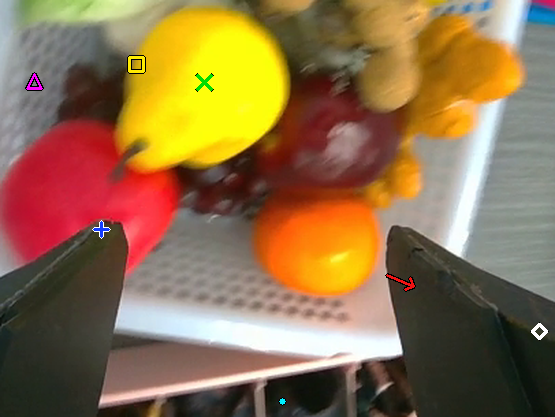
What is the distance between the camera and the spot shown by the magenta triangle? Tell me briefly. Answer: Depth: 10.6 inches.
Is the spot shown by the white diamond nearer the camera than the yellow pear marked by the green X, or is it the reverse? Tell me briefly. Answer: The spot shown by the white diamond is nearer the lens.
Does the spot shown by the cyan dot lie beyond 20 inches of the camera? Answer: no
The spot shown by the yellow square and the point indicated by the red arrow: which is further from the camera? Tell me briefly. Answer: The spot shown by the yellow square is deeper.
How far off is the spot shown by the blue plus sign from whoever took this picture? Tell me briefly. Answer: I'd estimate 5.3 inches.
